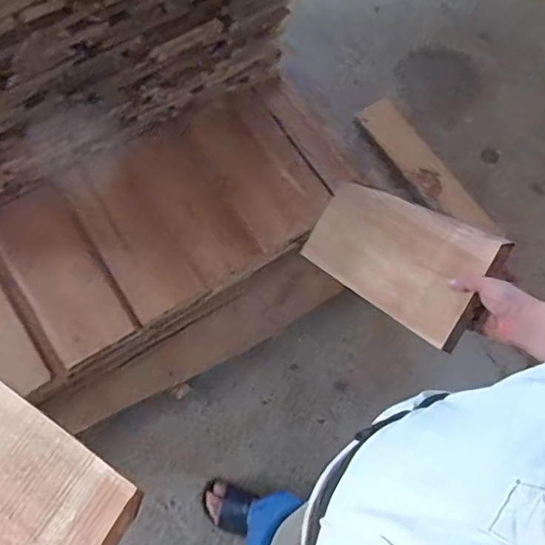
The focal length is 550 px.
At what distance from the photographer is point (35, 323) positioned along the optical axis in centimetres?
135.4

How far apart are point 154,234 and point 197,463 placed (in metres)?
0.612

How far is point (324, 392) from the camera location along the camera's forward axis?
5.060 ft

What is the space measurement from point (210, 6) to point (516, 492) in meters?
1.276

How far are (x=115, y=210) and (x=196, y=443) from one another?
648 millimetres

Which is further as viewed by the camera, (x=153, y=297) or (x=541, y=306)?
(x=153, y=297)

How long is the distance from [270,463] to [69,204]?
865 mm

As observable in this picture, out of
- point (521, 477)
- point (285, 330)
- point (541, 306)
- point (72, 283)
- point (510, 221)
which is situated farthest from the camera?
point (510, 221)

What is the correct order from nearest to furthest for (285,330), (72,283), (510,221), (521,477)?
1. (521,477)
2. (72,283)
3. (285,330)
4. (510,221)

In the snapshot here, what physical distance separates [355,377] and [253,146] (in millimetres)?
705

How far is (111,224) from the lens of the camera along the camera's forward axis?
4.649ft

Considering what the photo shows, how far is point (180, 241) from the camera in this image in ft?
4.771

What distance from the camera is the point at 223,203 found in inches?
58.69

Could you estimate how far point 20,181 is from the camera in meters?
1.401

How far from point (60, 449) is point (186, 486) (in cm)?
94.2

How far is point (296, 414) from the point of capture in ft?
5.036

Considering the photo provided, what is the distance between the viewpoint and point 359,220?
1.089 metres

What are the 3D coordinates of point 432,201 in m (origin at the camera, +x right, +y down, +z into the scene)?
(0.533, -0.239, 1.836)

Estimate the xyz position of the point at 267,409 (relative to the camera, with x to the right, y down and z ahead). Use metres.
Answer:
(-0.013, 0.379, 1.526)

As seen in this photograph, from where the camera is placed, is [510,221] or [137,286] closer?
[137,286]

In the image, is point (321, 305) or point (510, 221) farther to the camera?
point (510, 221)

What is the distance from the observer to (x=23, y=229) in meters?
1.383

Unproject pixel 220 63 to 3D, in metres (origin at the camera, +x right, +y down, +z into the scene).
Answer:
(-0.138, -0.555, 1.458)
